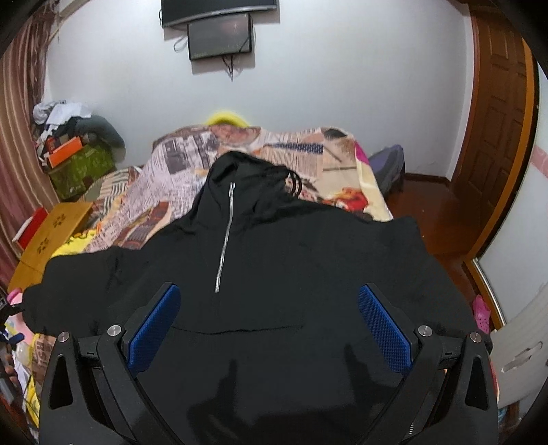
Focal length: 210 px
What depth would a depth sensor at the camera report for point (197, 127)? Answer: ~27.6 in
93 in — is point (230, 86) closer than that to the camera? (Y/N) Answer: Y
From the camera, how far is point (219, 164)? Answer: ~18.6 in
what is distance of point (430, 283) to the camera Answer: ~8.1 in
Which is farther from the spot the photo was taken from, point (129, 224) or point (260, 281)? Answer: point (129, 224)
Between point (430, 283) and point (313, 291), how far is it? Answer: ~6.3 in
Depth reading at point (313, 291)? Answer: ~9.6 in
